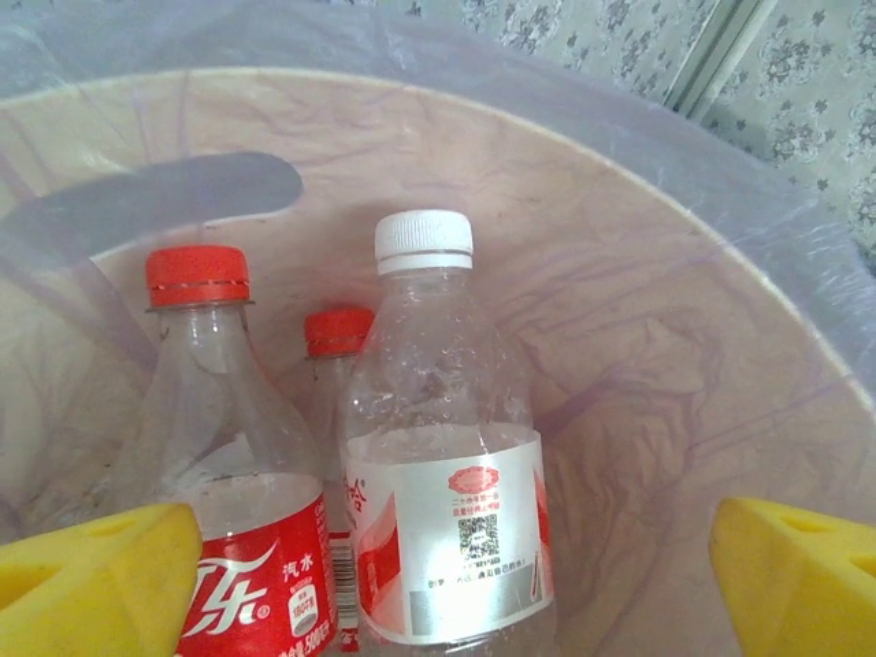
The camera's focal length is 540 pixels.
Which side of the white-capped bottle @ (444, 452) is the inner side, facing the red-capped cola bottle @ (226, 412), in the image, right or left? Left
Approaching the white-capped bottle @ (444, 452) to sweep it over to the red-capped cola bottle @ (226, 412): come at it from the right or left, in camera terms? Right
